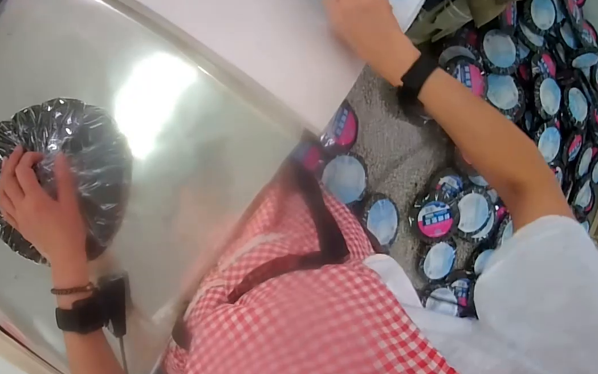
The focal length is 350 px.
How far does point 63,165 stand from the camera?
0.309 meters

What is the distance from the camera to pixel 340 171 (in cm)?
111.8

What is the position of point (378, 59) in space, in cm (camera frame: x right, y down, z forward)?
(8.9, -14.1, 36.6)

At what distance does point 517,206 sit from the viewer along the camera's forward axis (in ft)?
0.950

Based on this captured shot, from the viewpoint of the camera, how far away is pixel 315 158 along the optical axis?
3.436 feet

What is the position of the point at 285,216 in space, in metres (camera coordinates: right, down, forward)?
(-0.016, 0.034, 0.413)

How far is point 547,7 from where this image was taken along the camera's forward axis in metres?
1.029

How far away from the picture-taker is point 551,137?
1.199m

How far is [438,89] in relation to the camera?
332 millimetres

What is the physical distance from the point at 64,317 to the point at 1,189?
153 millimetres

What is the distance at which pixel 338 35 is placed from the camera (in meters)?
0.395

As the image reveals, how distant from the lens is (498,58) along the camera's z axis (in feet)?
3.649

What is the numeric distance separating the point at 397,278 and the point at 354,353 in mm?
182

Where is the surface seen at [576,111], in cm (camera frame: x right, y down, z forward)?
(125.4, -36.3, 119.4)
